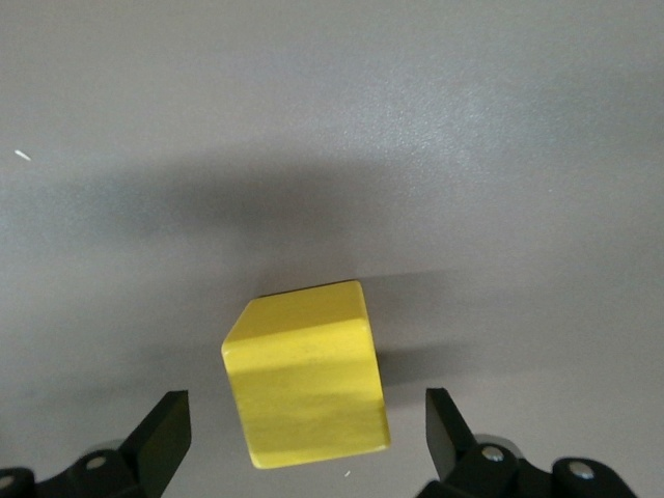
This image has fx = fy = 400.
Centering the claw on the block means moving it 0cm to the right and 2cm up.
